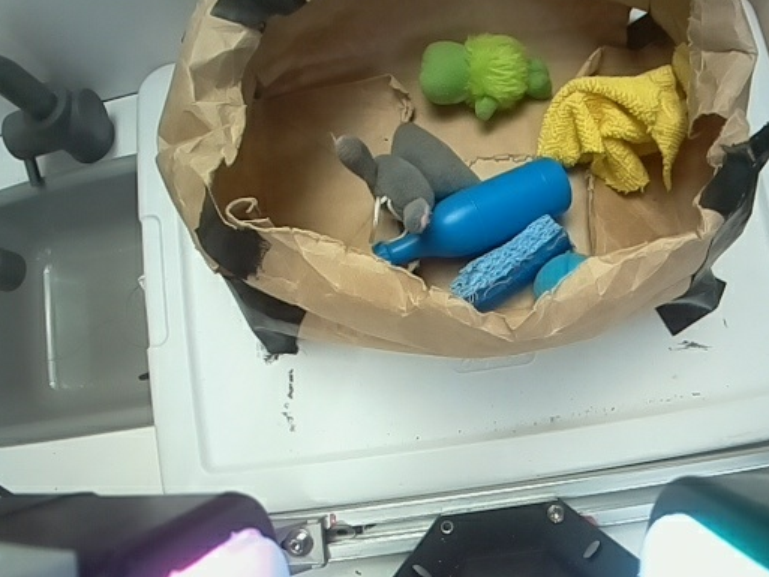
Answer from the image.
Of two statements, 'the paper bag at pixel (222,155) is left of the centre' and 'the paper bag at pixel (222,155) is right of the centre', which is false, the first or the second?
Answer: the second
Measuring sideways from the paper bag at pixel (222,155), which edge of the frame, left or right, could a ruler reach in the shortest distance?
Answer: left
